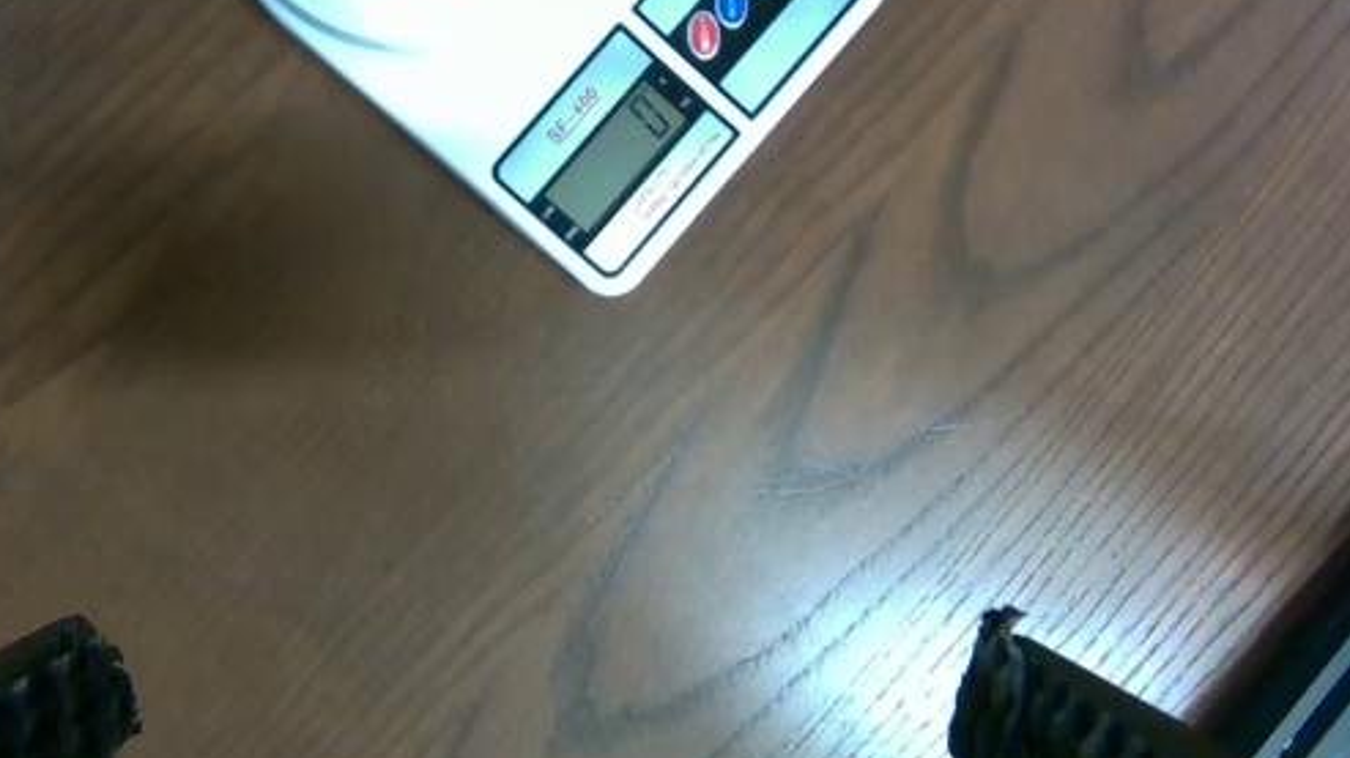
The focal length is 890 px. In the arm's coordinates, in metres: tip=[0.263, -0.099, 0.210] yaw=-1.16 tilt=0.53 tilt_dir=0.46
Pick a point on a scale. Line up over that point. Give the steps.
Scale: pixel (590, 56)
Spot straight below the gripper: (559, 512)
Offset right in the picture ~ 0.009 m
Offset up in the picture ~ 0.153 m
Picture right, in the arm's axes = (cos(yaw), sin(yaw)) = (cos(-1.16), sin(-1.16)) = (0.399, -0.917)
Picture up, in the arm's axes = (-sin(yaw), cos(yaw)) = (0.917, 0.399)
Move = offset right * picture right + offset up * picture up = 0.009 * (0.399, -0.917) + 0.153 * (0.917, 0.399) = (0.144, 0.053) m
New position = tip + move = (0.263, -0.099) + (0.144, 0.053) = (0.407, -0.046) m
Length of the move = sqrt(0.144**2 + 0.053**2) = 0.153 m
Already lined up (within 0.02 m)? 0.153 >= 0.02, so no
